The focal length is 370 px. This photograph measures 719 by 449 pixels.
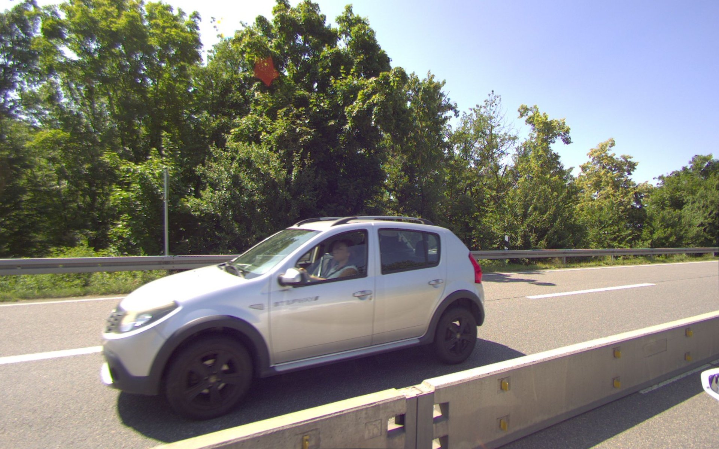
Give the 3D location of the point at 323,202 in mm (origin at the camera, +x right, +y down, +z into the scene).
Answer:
(-1626, -1011, 15562)

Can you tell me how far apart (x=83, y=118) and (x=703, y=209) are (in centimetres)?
4441

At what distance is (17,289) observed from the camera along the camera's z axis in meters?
7.55

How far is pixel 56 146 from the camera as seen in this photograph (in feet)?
53.0

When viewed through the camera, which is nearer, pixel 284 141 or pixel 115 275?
pixel 115 275

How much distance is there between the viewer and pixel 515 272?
4630mm

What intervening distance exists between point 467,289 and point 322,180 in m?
11.3

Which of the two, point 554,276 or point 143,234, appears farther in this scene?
point 143,234

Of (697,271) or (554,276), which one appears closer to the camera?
(554,276)

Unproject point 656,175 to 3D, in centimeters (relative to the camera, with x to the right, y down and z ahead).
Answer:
(2973, -500, 3730)

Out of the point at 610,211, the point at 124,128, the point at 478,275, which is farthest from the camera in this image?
the point at 610,211

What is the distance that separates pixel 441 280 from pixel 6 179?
2264 cm

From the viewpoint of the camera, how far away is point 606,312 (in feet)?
22.1

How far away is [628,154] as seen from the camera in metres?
30.6

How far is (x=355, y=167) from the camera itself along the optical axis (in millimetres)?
16623

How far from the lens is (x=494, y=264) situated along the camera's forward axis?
4486mm

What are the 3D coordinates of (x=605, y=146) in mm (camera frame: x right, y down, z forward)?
(20404, -6503, 30883)

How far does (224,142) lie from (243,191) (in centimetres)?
251

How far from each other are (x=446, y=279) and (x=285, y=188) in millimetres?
10567

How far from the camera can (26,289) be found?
7481 mm

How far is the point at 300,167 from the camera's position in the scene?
1337 centimetres

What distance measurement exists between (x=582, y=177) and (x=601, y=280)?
25.6m

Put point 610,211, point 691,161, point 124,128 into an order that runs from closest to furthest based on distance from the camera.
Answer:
1. point 124,128
2. point 610,211
3. point 691,161
